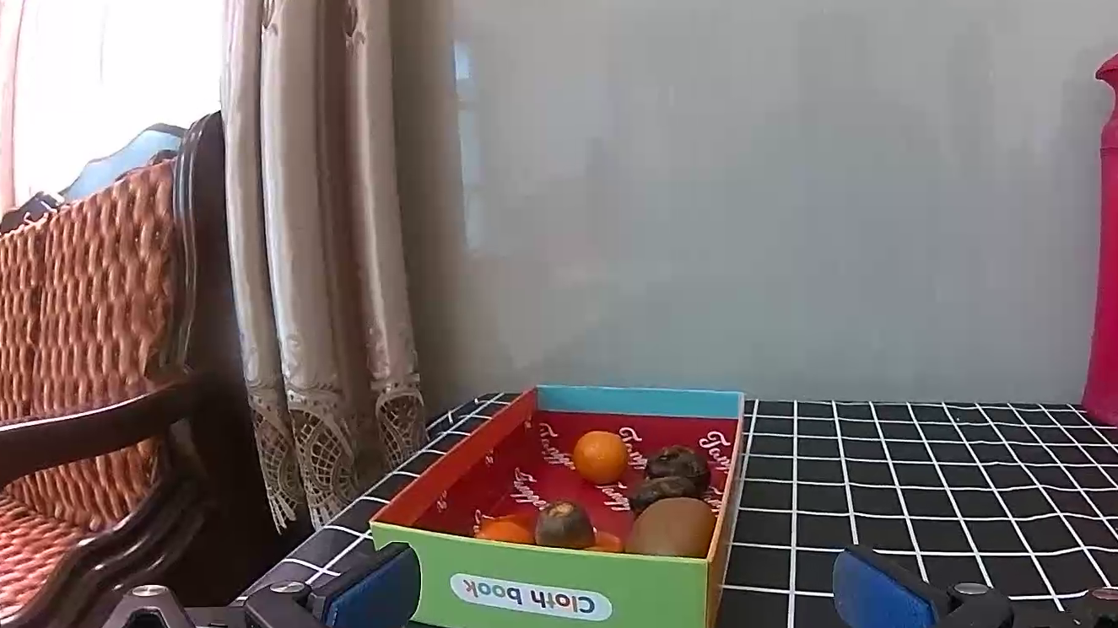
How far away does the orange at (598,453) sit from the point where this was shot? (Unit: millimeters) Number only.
451
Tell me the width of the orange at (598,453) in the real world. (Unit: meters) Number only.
0.040
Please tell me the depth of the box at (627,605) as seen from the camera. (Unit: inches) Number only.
10.4
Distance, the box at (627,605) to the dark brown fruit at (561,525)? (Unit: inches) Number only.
2.5
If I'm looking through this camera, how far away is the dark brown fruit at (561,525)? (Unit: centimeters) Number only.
31.3
